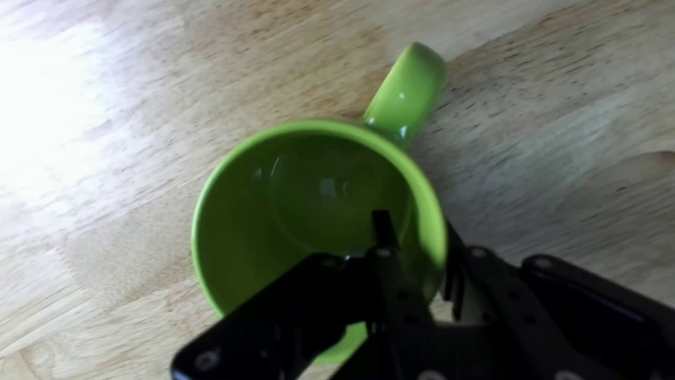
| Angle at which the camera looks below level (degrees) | 77 |
